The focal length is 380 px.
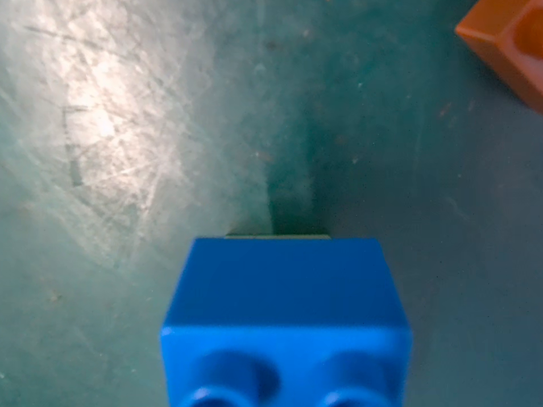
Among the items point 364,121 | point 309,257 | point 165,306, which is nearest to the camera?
point 309,257

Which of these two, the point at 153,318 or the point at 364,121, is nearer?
the point at 364,121

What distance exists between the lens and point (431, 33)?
3.46 inches

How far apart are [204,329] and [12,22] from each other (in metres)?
0.079

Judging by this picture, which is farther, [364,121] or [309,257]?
[364,121]

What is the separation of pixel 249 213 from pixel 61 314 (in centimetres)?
7.0

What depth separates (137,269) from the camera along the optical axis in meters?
0.117

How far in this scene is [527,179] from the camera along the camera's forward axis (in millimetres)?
105

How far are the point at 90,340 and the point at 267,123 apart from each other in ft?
0.297

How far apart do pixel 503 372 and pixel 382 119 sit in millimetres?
101

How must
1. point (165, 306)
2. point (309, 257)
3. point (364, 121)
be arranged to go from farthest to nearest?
point (165, 306) → point (364, 121) → point (309, 257)

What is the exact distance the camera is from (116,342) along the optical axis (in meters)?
0.130

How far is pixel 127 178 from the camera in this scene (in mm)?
104

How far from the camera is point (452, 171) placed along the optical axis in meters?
0.104

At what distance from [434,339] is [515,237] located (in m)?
0.041

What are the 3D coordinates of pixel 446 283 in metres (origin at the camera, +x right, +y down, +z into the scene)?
(0.054, 0.023, 0.121)

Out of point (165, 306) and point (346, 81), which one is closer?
point (346, 81)

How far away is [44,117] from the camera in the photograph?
9.6cm

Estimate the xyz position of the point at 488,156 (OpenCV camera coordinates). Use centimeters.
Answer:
(5.8, -1.2, 10.2)

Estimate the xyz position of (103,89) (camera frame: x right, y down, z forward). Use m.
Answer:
(-0.041, -0.026, 0.093)

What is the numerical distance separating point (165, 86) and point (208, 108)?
1.2 cm

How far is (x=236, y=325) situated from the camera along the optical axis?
6.4cm

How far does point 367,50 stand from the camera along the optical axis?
9.0 cm
